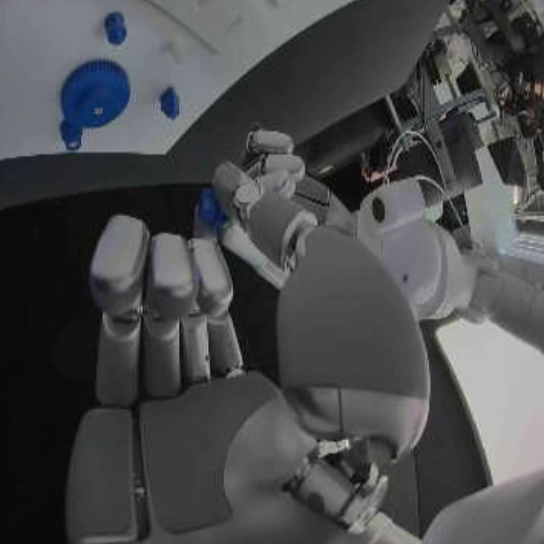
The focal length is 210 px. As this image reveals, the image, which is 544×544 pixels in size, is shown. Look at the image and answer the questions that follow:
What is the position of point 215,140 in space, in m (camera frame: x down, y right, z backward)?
(-0.194, -0.100, -0.337)

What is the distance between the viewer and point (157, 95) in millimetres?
159

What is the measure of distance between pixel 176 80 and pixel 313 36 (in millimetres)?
166

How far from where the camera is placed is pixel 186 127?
9.67 inches

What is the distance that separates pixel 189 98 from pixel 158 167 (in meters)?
0.16

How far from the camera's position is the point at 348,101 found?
0.44 m

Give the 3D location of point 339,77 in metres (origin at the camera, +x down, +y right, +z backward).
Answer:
(-0.281, 0.134, -0.305)

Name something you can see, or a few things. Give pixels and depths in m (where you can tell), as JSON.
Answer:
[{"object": "task board", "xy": [20, 13]}, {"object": "blue gear", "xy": [89, 92], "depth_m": 0.091}]

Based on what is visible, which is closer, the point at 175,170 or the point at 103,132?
the point at 103,132

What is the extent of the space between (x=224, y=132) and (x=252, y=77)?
12.7 centimetres

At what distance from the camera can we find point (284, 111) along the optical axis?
35.8 cm

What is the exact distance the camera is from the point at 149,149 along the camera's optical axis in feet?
0.79

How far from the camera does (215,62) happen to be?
0.16 metres

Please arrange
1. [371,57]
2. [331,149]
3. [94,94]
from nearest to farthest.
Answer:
[94,94] < [371,57] < [331,149]

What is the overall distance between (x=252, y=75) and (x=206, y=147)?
0.17m

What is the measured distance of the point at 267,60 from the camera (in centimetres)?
19.8

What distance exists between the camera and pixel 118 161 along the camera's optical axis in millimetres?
220

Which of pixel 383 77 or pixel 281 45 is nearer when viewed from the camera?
pixel 281 45
